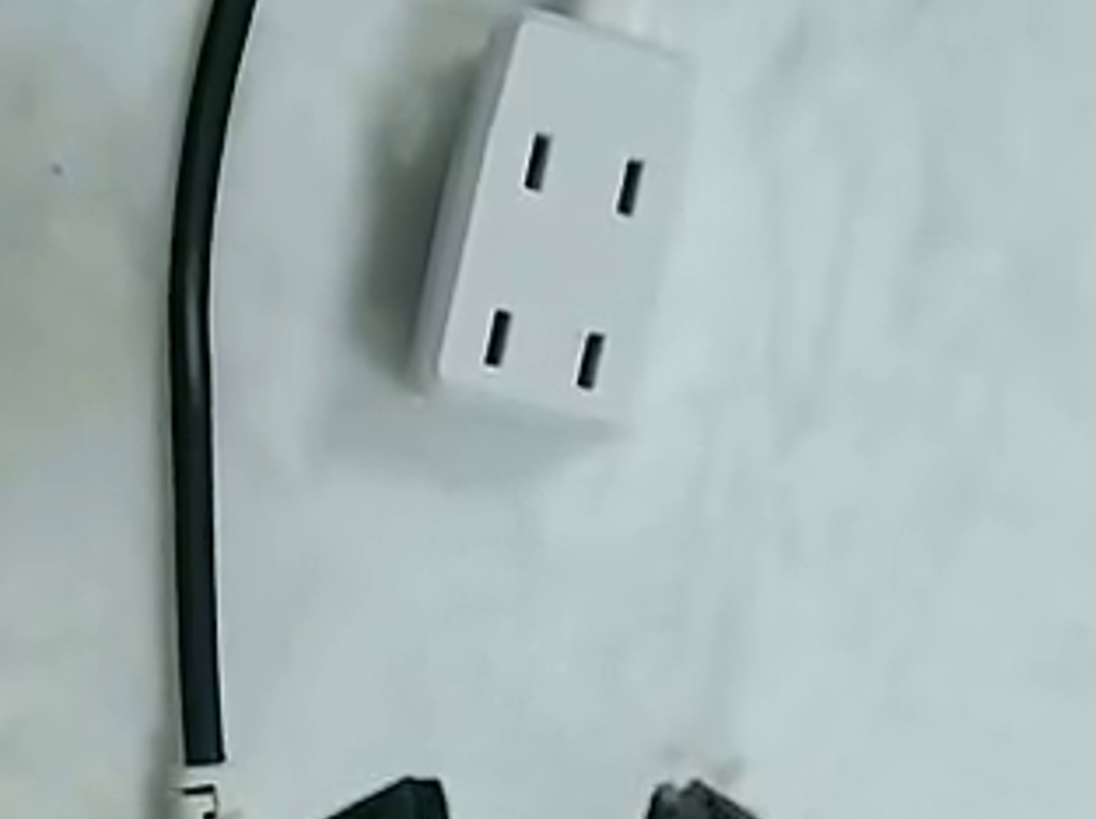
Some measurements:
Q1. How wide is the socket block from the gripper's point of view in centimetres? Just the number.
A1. 2.8

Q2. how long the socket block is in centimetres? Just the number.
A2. 4.6

